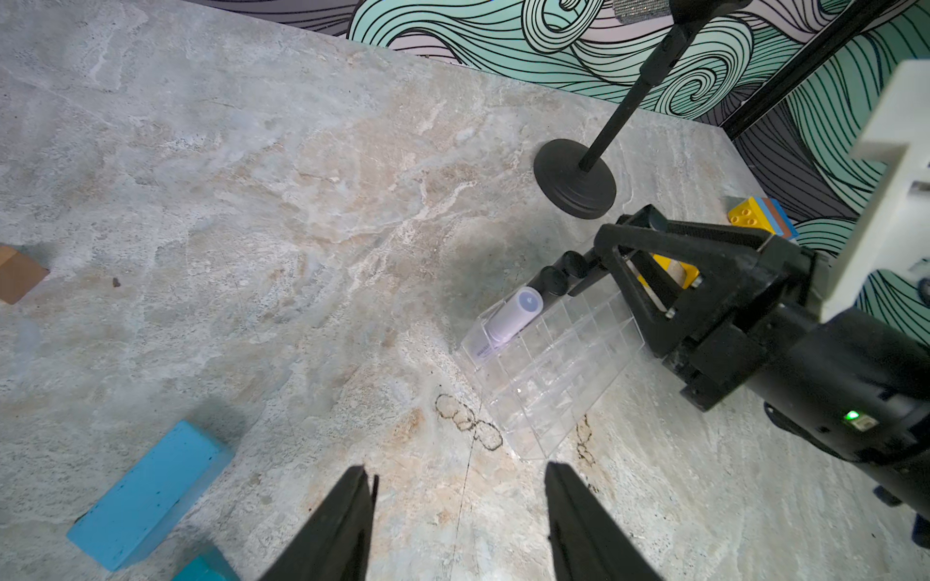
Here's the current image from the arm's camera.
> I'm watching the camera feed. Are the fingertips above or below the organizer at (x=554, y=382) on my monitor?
Below
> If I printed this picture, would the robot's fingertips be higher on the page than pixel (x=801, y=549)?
Yes
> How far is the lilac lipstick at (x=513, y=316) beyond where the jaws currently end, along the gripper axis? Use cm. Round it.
Around 10 cm
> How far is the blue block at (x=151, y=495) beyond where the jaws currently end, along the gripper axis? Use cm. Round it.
Around 4 cm
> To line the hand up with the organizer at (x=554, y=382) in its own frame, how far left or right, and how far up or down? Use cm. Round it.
Right by 8 cm; down by 11 cm
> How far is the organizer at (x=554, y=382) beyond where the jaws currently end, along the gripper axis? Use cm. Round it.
Around 16 cm
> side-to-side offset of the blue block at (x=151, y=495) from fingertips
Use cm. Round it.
Left by 15 cm
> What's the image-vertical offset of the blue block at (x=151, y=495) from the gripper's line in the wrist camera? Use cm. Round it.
Down by 7 cm
